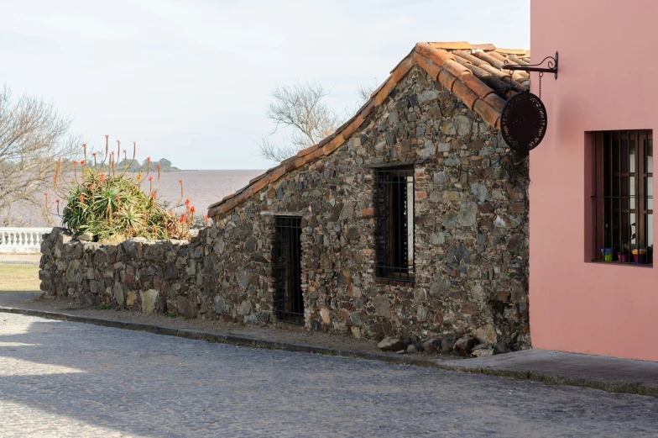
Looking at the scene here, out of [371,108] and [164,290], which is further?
[164,290]

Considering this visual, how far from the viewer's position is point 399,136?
1165 centimetres

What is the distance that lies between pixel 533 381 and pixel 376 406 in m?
1.93

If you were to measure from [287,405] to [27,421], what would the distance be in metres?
2.35

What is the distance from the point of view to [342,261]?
1262 centimetres

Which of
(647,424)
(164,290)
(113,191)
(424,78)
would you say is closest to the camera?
(647,424)

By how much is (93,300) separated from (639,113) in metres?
12.9

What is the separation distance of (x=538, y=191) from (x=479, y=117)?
4.13 feet

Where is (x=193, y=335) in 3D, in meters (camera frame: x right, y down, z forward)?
(-2.33, 2.00, 13.84)

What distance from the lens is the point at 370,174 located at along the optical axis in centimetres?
1209

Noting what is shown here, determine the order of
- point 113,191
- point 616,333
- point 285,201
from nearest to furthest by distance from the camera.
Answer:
1. point 616,333
2. point 285,201
3. point 113,191

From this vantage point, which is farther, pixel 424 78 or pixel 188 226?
pixel 188 226

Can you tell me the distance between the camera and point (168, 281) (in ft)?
52.3

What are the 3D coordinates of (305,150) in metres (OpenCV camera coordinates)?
(-0.38, -1.13, 13.27)

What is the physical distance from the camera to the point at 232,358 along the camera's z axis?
11242mm

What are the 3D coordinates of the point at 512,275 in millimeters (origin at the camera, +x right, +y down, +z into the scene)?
(2305, 707, 10125)

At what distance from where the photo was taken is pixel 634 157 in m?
9.06

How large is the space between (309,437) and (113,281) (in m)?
11.8

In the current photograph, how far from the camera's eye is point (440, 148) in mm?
11000

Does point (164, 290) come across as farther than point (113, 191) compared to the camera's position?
No

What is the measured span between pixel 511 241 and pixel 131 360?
532 centimetres

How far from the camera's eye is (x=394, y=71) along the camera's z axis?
1159 cm

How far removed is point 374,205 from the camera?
39.4ft
